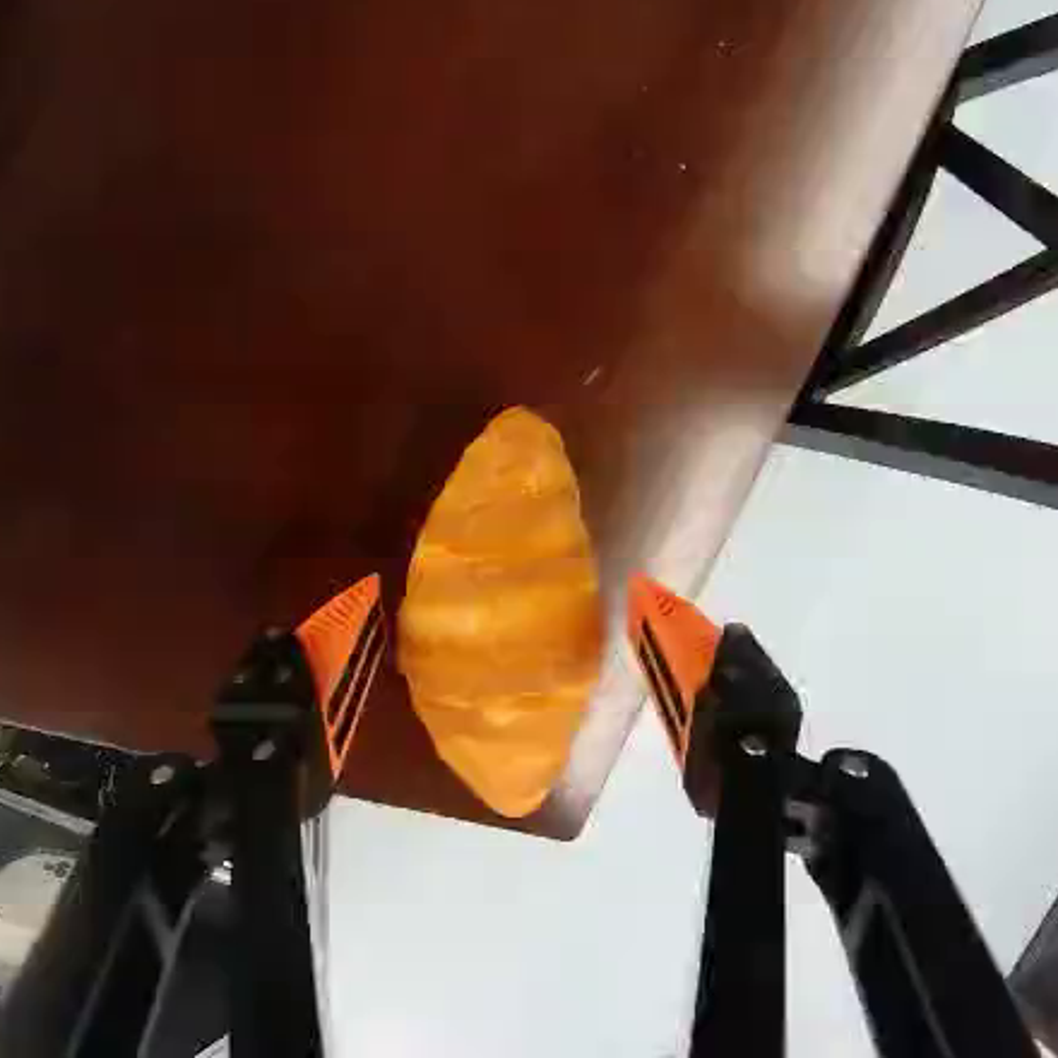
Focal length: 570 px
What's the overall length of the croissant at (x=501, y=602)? About 131 mm
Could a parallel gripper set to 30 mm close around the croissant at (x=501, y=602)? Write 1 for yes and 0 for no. 0
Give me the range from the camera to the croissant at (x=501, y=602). About 165 mm
